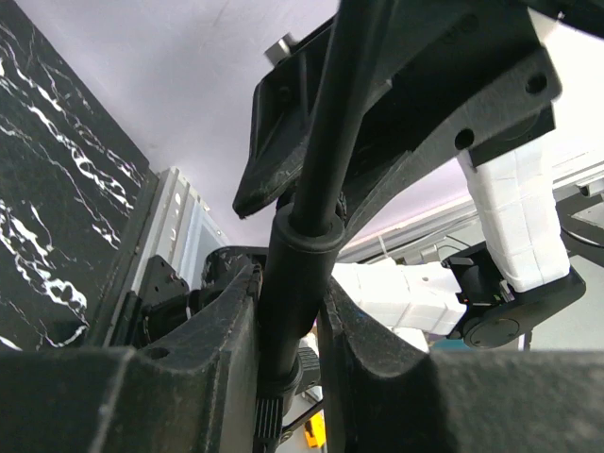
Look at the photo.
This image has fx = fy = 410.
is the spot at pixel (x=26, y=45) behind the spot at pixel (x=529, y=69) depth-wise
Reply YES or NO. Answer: YES
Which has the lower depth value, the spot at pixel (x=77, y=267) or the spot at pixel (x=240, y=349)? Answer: the spot at pixel (x=240, y=349)
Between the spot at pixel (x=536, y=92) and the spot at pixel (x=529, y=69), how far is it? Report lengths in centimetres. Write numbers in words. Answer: one centimetre
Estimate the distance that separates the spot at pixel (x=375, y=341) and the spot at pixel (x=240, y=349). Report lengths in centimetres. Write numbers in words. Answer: three centimetres
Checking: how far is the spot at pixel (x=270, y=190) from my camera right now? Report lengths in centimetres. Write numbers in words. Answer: thirteen centimetres
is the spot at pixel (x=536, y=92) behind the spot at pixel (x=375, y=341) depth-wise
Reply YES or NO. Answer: YES
